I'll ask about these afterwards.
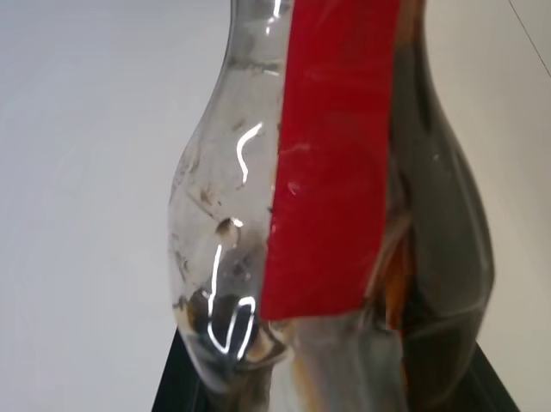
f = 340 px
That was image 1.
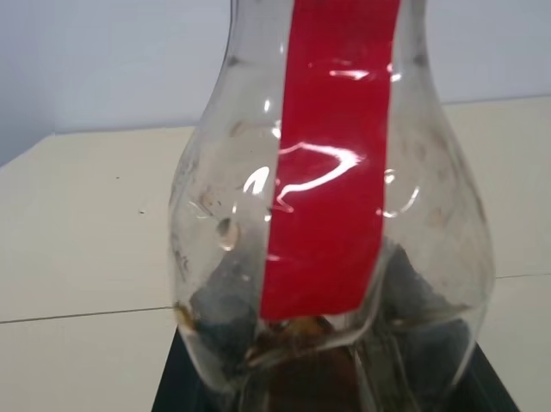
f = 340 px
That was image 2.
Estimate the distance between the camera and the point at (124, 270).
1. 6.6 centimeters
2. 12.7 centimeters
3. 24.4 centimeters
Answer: 3. 24.4 centimeters
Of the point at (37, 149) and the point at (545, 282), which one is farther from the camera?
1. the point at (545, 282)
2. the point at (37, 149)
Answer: 2. the point at (37, 149)
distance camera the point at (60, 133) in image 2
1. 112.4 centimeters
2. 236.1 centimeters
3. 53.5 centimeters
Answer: 3. 53.5 centimeters
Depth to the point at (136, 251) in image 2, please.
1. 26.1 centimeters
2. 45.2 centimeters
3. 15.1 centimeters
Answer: 1. 26.1 centimeters
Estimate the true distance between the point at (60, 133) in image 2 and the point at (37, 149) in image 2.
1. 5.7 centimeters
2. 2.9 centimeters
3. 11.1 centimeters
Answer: 1. 5.7 centimeters
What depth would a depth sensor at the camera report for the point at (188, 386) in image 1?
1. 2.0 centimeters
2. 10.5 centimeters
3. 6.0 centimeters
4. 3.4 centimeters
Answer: 3. 6.0 centimeters
